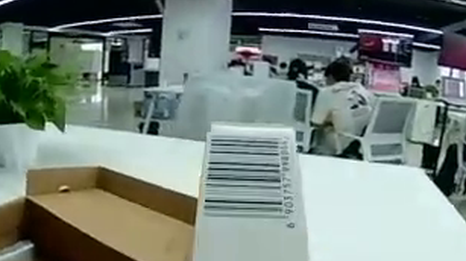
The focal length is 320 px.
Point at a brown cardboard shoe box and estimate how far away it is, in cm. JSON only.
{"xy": [111, 234], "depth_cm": 34.4}
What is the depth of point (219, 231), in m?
0.077
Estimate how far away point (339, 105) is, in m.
2.470
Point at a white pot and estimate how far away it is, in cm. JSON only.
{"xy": [17, 140], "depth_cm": 73.0}
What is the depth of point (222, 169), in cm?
9.0
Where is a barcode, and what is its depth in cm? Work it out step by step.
Position in the image: (243, 173)
Edges: (206, 175), (282, 178)
Size in the image = √((282 - 206)² + (178 - 175)²) = 76 px
True size ≈ 2.1 cm
Depth = focal length · true size / size in the image = 320 · 2.1 / 76 = 8.8 cm
